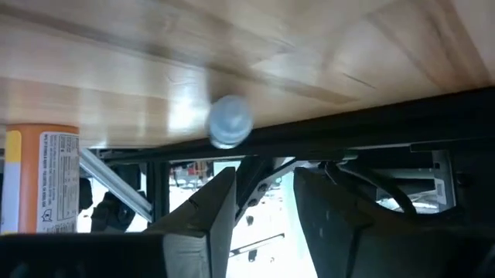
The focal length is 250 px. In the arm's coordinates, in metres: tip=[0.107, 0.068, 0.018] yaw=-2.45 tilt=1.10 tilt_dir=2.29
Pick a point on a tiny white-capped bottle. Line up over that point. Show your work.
Tiny white-capped bottle: pixel (229, 123)
Where the gripper would land: (265, 102)
Error right in the image: about -0.016 m
Error up in the image: about 0.013 m, after correcting for the viewing angle (in raw pixels, the point is below the landing spot)
Image right, in the arm's axes = (cos(yaw), sin(yaw)) = (cos(-2.45), sin(-2.45)) = (-0.770, -0.638)
Image up, in the arm's axes = (-sin(yaw), cos(yaw)) = (0.638, -0.770)
Move = error right * image right + error up * image up = -0.016 * (-0.770, -0.638) + 0.013 * (0.638, -0.770) = (0.021, 0.000) m
New position = tip + move = (0.107, 0.068) + (0.021, 0.000) = (0.128, 0.068) m
Distance to move = sqrt(0.021^2 + 0.000^2) = 0.021 m
Lined up before moving (within 0.02 m)? 0.021 >= 0.02, so no
